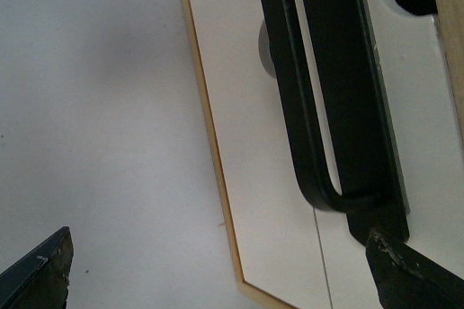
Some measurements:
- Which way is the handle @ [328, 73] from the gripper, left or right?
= right
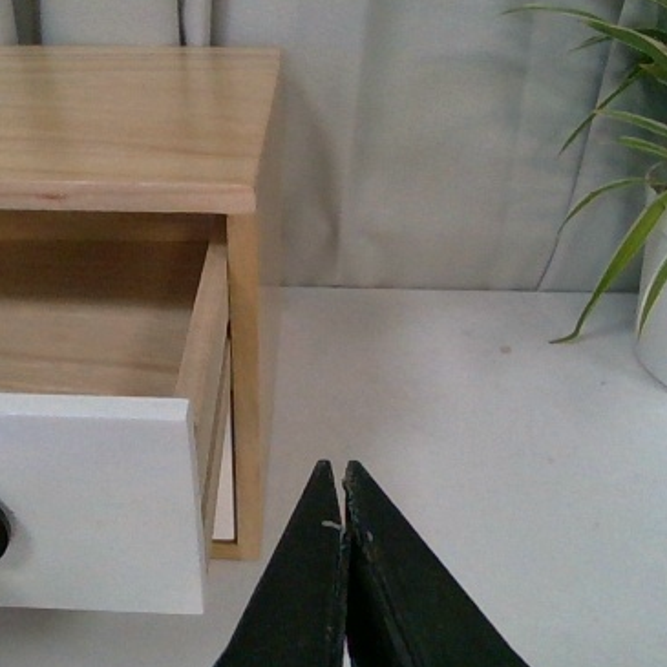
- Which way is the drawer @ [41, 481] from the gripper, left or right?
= left
